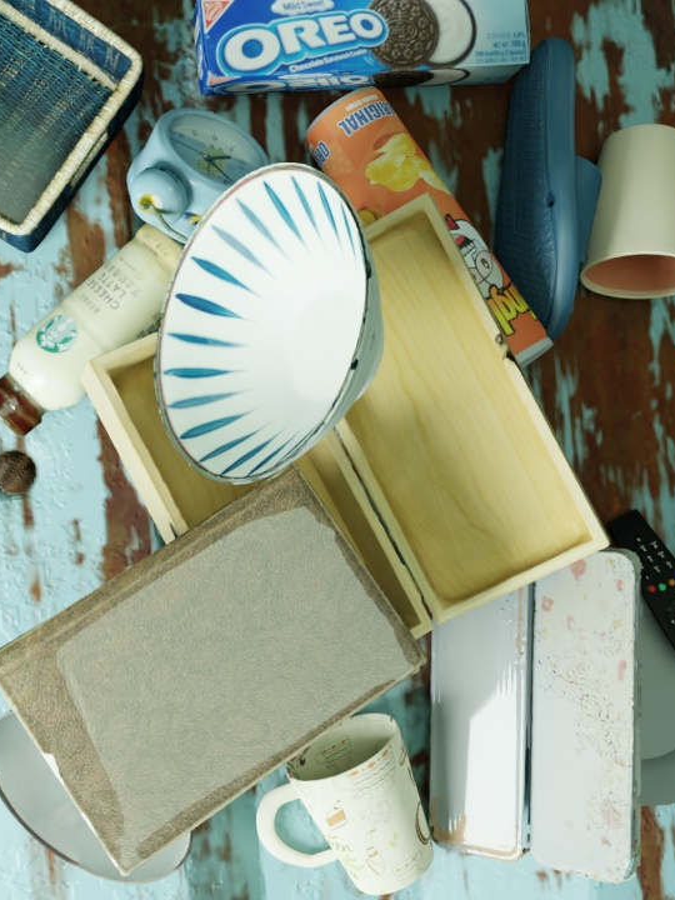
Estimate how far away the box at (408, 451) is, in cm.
72.8
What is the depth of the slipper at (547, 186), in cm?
79.1
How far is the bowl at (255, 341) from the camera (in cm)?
64.6
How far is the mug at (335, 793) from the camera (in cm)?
78.0
